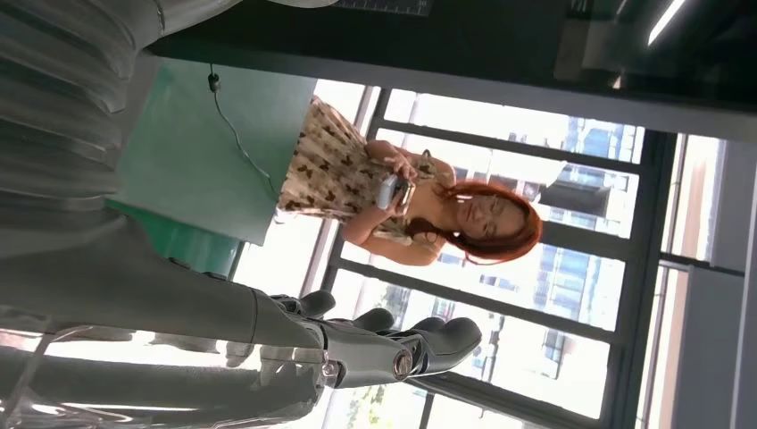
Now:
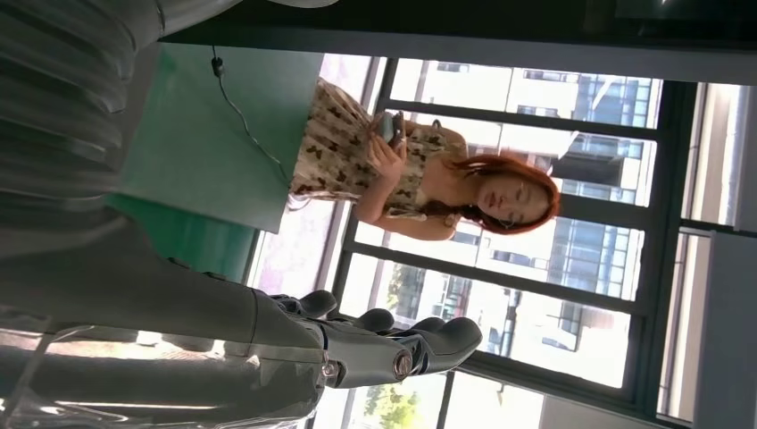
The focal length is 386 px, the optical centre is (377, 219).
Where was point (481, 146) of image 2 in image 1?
[471, 171]
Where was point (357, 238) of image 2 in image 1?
[343, 254]
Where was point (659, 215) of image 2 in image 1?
[640, 247]
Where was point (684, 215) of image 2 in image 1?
[664, 249]
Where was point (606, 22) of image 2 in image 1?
[581, 71]
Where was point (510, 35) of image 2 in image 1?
[493, 76]
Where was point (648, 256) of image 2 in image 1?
[628, 287]
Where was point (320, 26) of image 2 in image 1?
[315, 54]
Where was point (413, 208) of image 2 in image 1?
[399, 230]
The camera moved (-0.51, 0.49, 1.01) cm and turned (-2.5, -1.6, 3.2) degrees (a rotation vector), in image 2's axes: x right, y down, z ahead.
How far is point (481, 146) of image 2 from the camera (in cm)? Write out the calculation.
Same point in image 1: (471, 171)
Lens distortion: small
With the camera's turn undone = (471, 171) rotated by (2.5, 1.6, -3.2) degrees = (480, 148)
Shift in y = 148 − 146 = 2 px, too small to triangulate
Depth by eye ≈ 241.1 cm
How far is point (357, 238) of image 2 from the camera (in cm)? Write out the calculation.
Same point in image 1: (343, 254)
Lens distortion: small
With the camera's turn undone = (343, 254) rotated by (2.5, 1.6, -3.2) degrees = (355, 239)
Shift in x = 355 − 357 = -2 px, too small to triangulate
Depth by eye ≈ 254.3 cm
